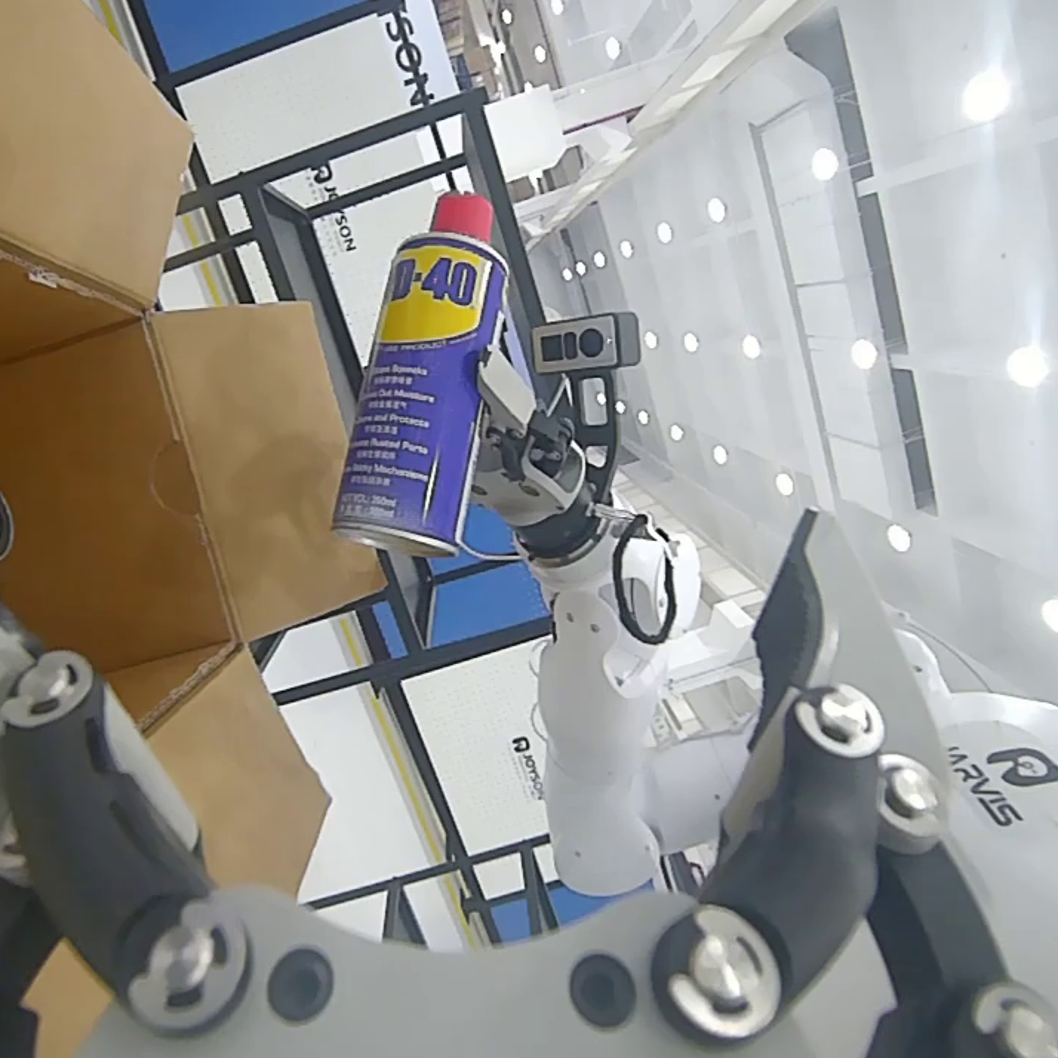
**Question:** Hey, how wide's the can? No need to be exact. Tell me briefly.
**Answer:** 2 inches, roughly.

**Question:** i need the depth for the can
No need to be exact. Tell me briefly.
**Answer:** Looks like 14 inches.

